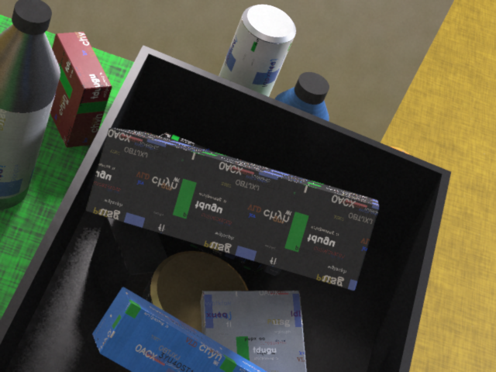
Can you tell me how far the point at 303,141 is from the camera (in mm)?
1270

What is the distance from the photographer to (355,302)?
1.28 m

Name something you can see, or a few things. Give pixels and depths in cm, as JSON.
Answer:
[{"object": "box", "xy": [233, 206], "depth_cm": 103.3}]

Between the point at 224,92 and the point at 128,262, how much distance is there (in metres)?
0.20

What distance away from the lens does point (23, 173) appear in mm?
1210

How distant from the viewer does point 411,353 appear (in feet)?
3.60

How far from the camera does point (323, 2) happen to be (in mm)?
1696

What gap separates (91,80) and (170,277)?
0.784ft

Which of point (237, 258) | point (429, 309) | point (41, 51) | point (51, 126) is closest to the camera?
point (41, 51)

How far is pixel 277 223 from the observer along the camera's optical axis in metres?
1.03

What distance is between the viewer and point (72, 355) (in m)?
1.14

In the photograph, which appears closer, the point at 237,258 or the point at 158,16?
the point at 237,258

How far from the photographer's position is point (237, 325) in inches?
42.59

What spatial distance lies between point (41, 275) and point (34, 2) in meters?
0.22

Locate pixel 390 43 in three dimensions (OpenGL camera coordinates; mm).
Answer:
(176, 176, -1720)

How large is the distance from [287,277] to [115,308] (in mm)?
291

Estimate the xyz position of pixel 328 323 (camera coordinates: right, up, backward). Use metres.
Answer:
(0.073, -0.123, -1.252)

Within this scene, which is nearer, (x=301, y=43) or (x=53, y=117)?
(x=53, y=117)
